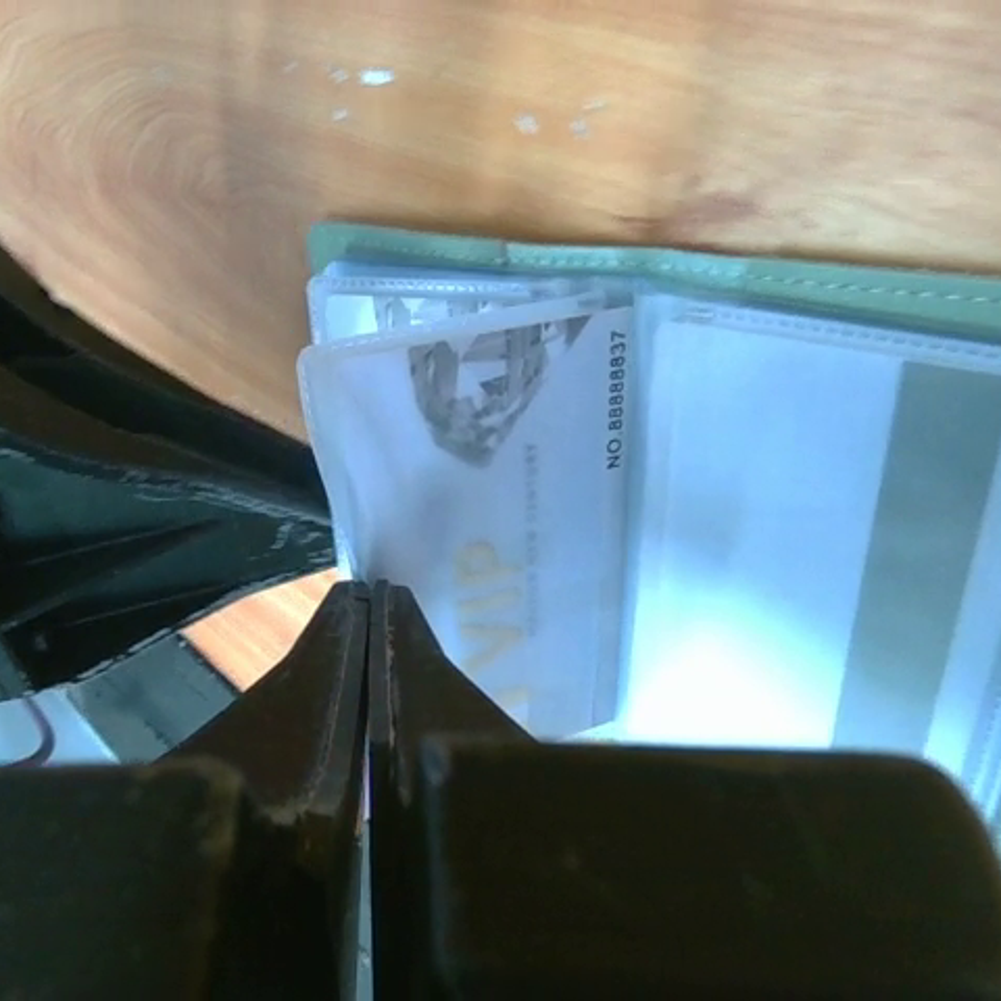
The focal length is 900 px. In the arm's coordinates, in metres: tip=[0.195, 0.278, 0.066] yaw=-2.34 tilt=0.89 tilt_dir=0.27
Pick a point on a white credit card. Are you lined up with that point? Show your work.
White credit card: at (466, 407)
Spot straight below the gripper: (532, 500)
Offset right in the image ≈ 0.011 m (measured parallel to the ground, though from here the point appears left of the landing spot)
Offset up in the image ≈ 0.033 m
Image right, in the arm's axes = (cos(yaw), sin(yaw)) = (cos(-2.34), sin(-2.34)) = (-0.696, -0.718)
Image up, in the arm's axes = (-sin(yaw), cos(yaw)) = (0.718, -0.696)
Move = offset right × image right + offset up × image up = 0.011 × (-0.696, -0.718) + 0.033 × (0.718, -0.696) = (0.016, -0.031) m
Goal = tip + move = (0.195, 0.278) + (0.016, -0.031) = (0.211, 0.247) m
Length of the move = √(0.016² + (-0.031)²) = 0.035 m
Lined up (within 0.02 m)? 0.035 ≥ 0.02, so no
